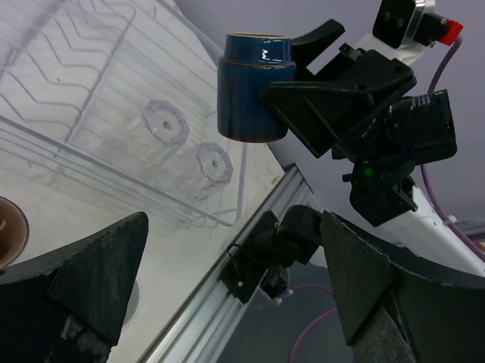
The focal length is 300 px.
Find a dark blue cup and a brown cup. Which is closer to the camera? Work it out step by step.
Dark blue cup: pixel (255, 60), depth: about 21.5 cm
Brown cup: pixel (14, 224), depth: about 26.4 cm
Comparison: 21.5 < 26.4
Closer to the camera: dark blue cup
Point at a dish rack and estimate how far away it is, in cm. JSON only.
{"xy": [85, 63], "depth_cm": 44.5}
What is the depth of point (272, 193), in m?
0.674
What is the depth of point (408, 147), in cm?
31.3
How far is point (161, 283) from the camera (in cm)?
41.4
